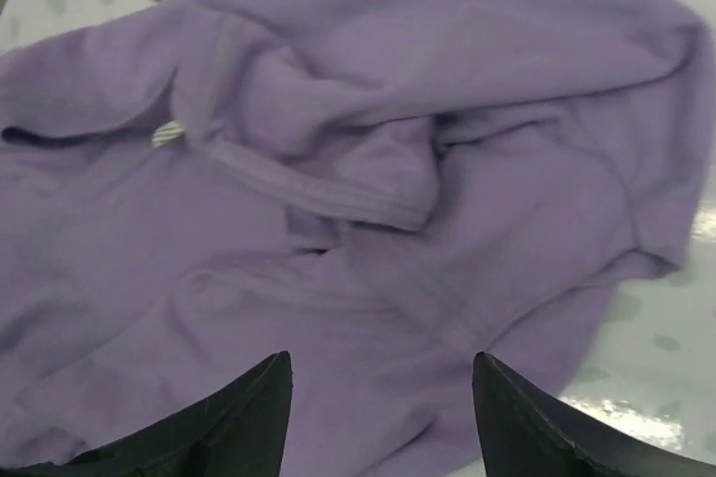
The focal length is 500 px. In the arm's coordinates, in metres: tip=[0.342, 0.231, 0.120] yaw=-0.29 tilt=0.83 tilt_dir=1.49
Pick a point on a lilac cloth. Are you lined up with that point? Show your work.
Lilac cloth: pixel (414, 184)
Going straight down, the gripper lands at: (426, 331)
Error right in the picture ~ 0.001 m
Error up in the picture ~ 0.063 m
Picture right, in the arm's axes = (cos(yaw), sin(yaw)) = (cos(-0.29), sin(-0.29)) = (0.958, -0.286)
Picture up, in the arm's axes = (-sin(yaw), cos(yaw)) = (0.286, 0.958)
Move = error right * picture right + error up * picture up = 0.001 * (0.958, -0.286) + 0.063 * (0.286, 0.958) = (0.019, 0.060) m
New position = tip + move = (0.342, 0.231) + (0.019, 0.060) = (0.361, 0.291) m
Length of the move = sqrt(0.019**2 + 0.060**2) = 0.063 m
Lined up (within 0.02 m)? 0.063 >= 0.02, so no
